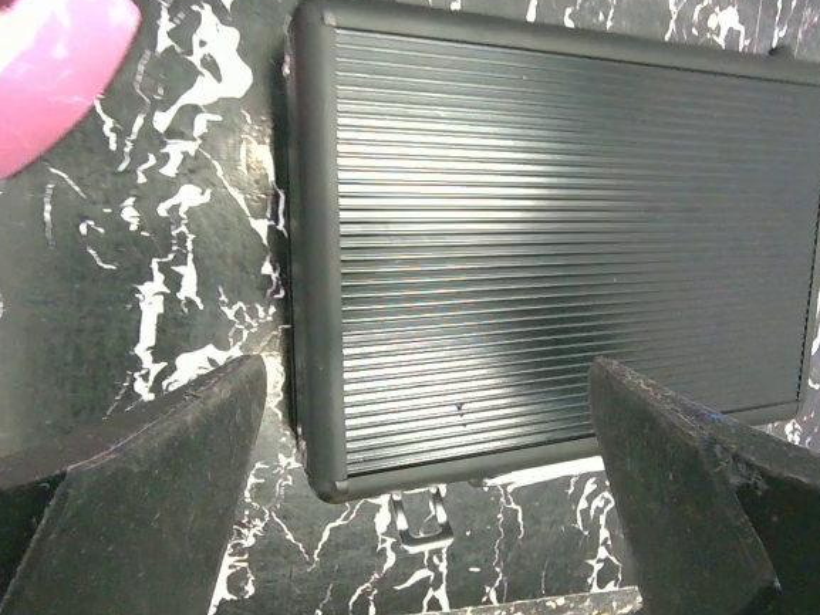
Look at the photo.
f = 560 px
### What's the distance from the claw tips to the case at (523, 199), in cm? Tell me briefly.
About 12.1 cm straight-line.

